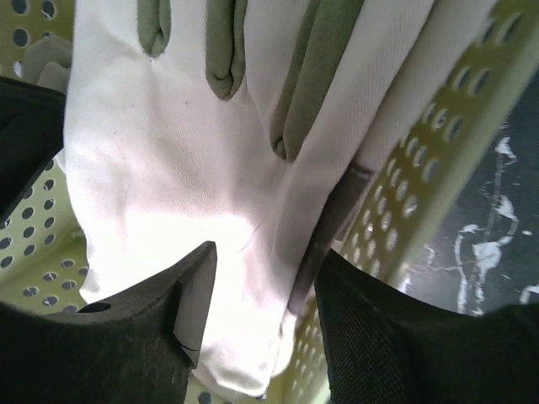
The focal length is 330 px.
> What forward distance along the gripper's pointing direction separates the fingertips from the fabric seen at [173, 166]?
A: 2.9 cm
B: 1.6 cm
C: 0.9 cm
A
> Looking at the gripper, is the fabric seen at [173, 166] off to its left or its right?
A: left
B: right
A
